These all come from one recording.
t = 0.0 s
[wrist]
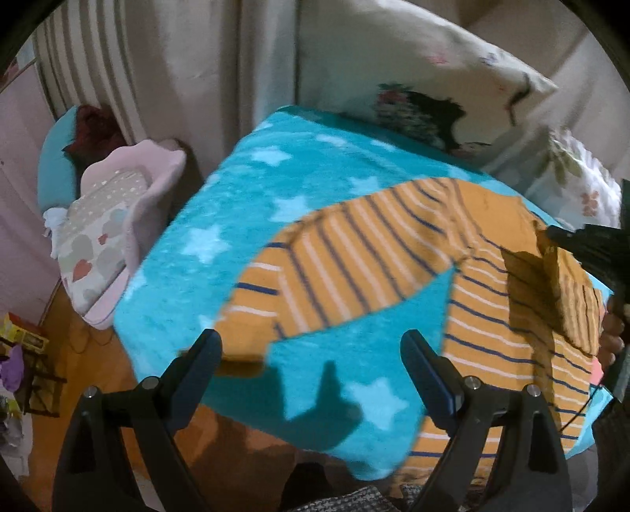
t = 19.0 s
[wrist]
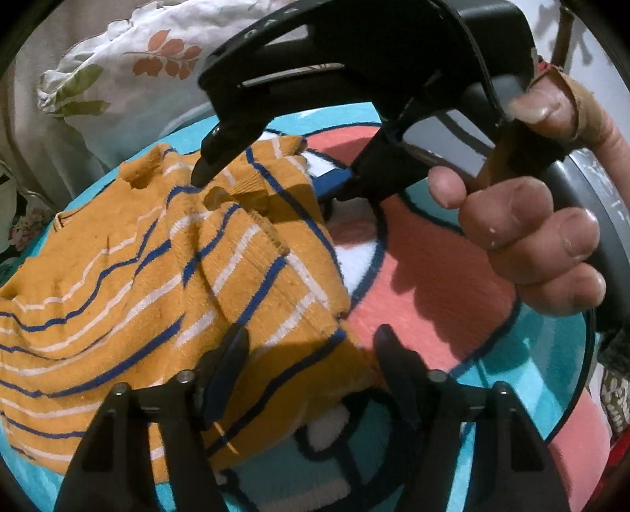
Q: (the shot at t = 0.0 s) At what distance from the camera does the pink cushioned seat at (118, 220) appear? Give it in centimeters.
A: 59.2 cm
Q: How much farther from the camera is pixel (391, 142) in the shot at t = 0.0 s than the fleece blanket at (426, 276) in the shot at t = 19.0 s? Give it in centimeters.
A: 23.4 cm
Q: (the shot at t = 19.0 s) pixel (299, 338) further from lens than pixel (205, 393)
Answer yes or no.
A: yes
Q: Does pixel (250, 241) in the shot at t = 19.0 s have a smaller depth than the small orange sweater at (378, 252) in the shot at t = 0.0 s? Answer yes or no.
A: yes
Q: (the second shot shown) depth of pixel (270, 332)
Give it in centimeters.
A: 10.6 cm
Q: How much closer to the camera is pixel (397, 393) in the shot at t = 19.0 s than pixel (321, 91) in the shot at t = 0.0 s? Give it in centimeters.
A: 30.6 cm
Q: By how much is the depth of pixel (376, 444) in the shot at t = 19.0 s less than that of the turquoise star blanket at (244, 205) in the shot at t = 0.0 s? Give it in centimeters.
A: 18.6 cm
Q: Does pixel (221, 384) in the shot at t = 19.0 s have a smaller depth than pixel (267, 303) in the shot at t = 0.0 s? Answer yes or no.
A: yes
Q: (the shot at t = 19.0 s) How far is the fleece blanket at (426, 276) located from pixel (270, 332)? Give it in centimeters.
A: 10.5 cm
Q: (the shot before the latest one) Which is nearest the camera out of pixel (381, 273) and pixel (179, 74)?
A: pixel (381, 273)
